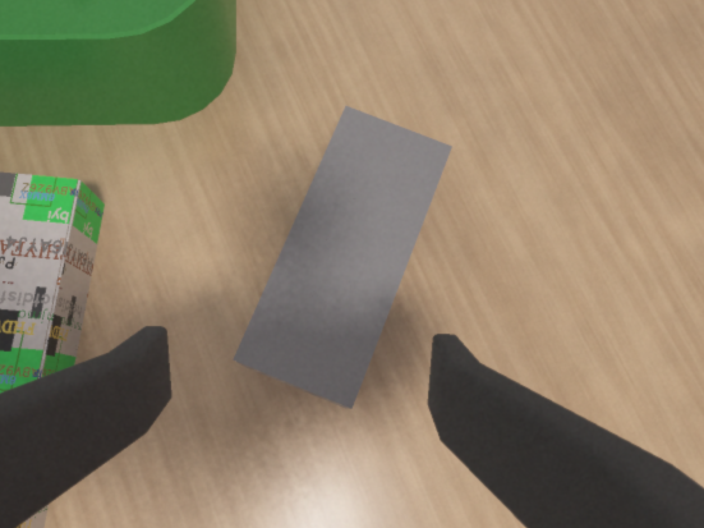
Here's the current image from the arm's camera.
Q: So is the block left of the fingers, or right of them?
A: right
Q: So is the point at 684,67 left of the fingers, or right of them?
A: right
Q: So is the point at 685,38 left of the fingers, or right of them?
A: right
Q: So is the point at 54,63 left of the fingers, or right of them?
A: left
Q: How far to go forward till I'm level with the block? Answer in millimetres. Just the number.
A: 106
